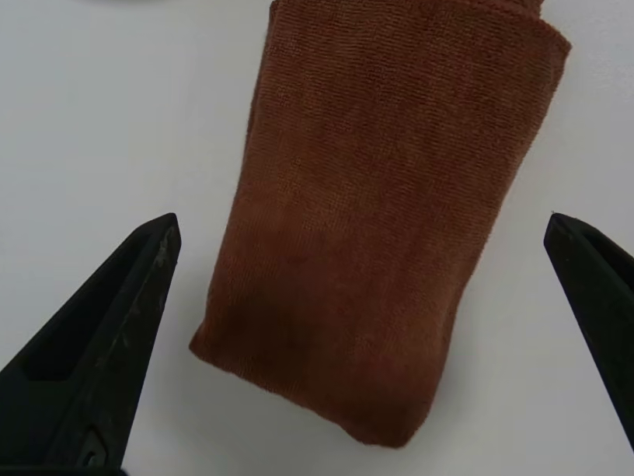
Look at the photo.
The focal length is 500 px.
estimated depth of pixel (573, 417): 19.9 cm
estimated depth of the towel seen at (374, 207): 16.5 cm
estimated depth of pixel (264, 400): 24.5 cm
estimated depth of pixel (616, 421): 19.4 cm
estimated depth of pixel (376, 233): 16.6 cm
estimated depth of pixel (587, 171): 17.9 cm
